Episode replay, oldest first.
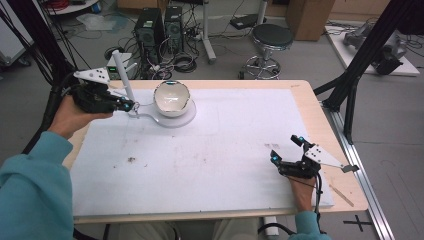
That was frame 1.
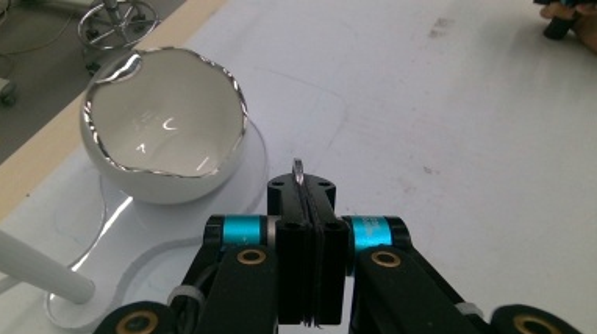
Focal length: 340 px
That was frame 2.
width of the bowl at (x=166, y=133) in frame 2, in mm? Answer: 125 mm
